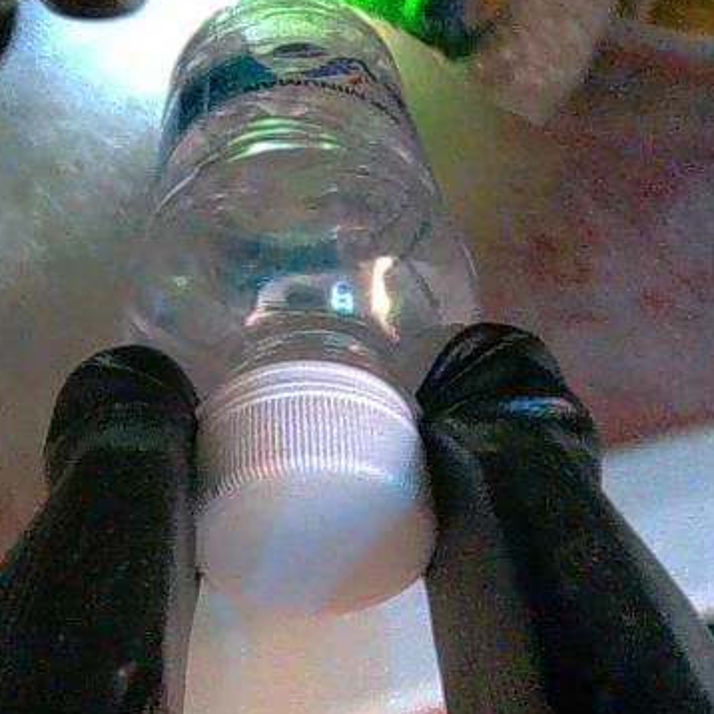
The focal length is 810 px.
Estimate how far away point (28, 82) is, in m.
0.275
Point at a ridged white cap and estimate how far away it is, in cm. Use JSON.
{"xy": [314, 511], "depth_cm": 8.4}
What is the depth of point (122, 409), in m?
0.086
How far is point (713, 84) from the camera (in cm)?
30.8
